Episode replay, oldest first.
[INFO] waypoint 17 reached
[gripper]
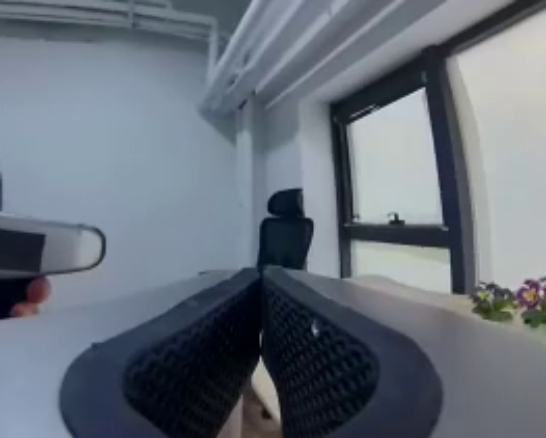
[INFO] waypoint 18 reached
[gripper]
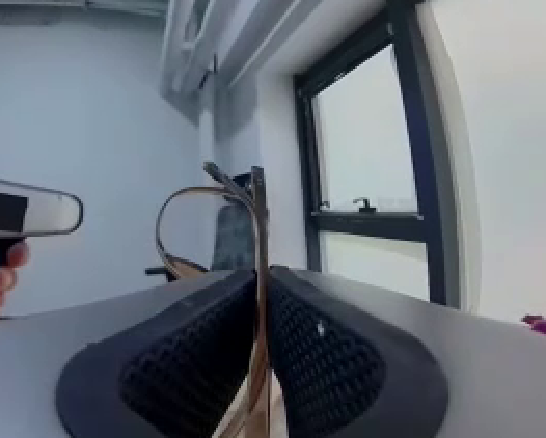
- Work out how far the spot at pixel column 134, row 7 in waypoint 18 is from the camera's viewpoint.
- Approximately 2.06 m.
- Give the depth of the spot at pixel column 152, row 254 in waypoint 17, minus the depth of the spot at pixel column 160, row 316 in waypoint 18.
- 2.62 m.
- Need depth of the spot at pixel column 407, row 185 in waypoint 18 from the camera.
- Approximately 1.21 m.
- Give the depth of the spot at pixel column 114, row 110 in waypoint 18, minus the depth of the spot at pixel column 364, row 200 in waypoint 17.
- 0.34 m.
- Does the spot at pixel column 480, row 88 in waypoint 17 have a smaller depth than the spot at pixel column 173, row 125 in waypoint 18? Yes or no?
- Yes.
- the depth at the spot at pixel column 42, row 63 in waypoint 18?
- Approximately 2.09 m.
